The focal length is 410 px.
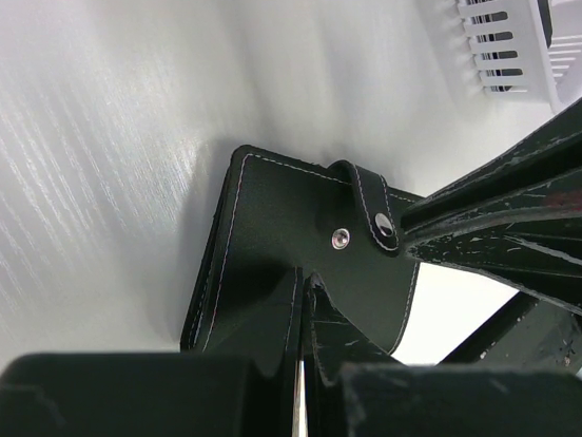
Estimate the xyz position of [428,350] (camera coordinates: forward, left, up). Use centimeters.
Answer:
(24.1, -8.2, -7.9)

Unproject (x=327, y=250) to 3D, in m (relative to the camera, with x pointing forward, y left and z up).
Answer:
(0.160, -0.014, -0.013)

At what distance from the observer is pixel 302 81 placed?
16.0cm

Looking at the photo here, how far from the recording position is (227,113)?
0.145 meters

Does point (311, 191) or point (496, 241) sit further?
point (311, 191)

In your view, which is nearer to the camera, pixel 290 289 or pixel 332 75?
pixel 290 289

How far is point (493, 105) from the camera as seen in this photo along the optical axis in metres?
0.234

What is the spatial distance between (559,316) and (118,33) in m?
0.368

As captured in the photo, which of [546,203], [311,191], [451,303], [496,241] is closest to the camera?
[546,203]

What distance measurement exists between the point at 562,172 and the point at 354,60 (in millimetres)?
92

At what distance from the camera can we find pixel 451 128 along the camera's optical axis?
216 mm

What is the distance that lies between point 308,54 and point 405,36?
0.056 meters

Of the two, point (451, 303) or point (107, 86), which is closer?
point (107, 86)

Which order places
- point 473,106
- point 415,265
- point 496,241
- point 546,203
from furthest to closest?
point 473,106 → point 415,265 → point 496,241 → point 546,203

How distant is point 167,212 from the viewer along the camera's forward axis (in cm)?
14.0

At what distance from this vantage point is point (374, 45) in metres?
0.177

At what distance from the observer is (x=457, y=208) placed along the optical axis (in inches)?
5.36

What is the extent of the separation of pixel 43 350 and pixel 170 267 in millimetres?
45

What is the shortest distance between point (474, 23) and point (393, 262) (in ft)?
0.404

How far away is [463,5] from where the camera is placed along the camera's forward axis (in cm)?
19.7

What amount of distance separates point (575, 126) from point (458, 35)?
0.383 feet

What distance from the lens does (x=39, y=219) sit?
0.119 metres

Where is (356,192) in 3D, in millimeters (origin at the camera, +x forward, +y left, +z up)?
(154, -25, 10)
